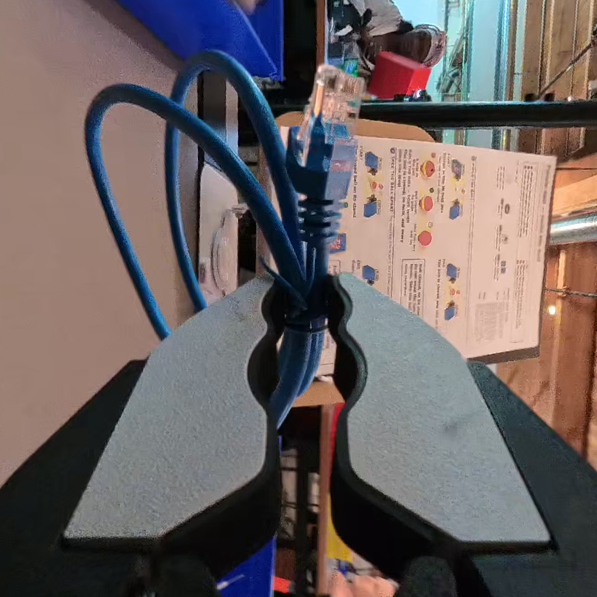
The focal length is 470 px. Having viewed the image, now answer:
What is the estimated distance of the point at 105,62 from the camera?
1.236 feet

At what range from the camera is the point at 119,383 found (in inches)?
3.51

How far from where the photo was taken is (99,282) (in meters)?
0.37

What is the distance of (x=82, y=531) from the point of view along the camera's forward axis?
0.210 ft

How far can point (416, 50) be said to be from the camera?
226.0 centimetres

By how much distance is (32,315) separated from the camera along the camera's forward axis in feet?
0.98

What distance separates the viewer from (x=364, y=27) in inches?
84.60
